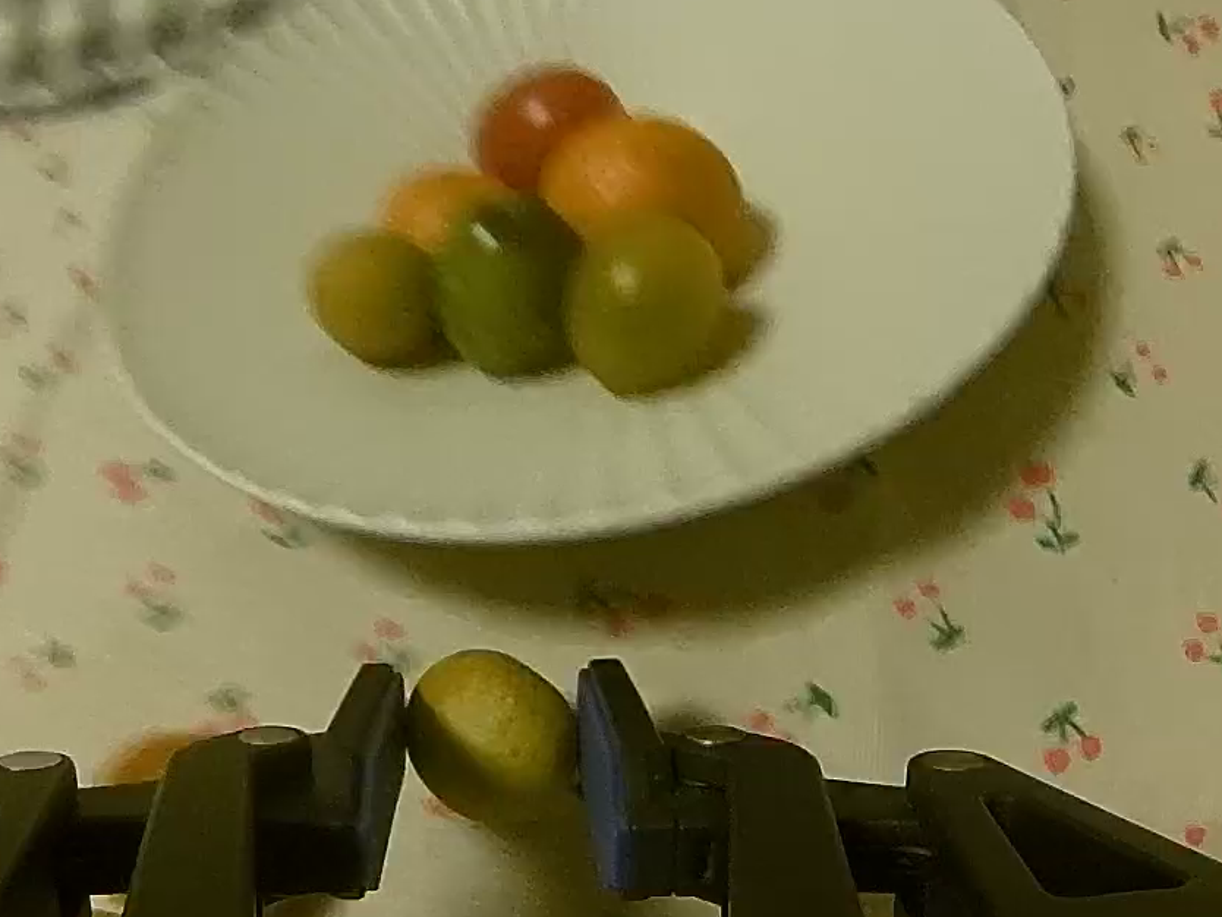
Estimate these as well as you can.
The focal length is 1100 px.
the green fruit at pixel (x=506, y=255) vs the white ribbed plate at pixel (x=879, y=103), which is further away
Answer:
The white ribbed plate
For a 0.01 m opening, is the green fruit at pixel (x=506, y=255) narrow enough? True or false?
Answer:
False
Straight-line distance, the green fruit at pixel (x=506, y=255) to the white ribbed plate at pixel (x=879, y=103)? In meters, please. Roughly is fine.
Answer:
0.10 m
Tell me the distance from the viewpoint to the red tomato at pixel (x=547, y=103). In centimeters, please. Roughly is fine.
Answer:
24 cm
